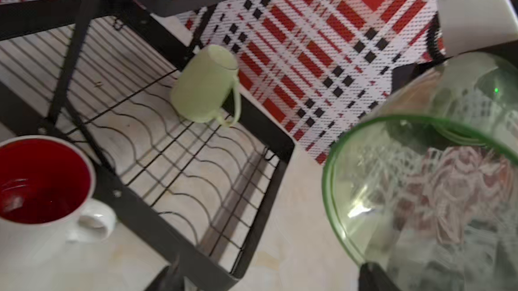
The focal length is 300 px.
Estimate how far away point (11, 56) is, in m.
0.393
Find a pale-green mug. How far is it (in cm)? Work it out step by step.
Pixel: (207, 82)
Edges: (202, 122), (213, 44)
Apparent size = √((213 - 202)² + (122 - 44)²) = 79 px
Physical size ≈ 12.3 cm
Distance = focal length · physical size / apparent size = 300 · 12.3 / 79 = 46.7 cm
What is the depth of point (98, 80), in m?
0.458
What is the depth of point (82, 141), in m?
0.355
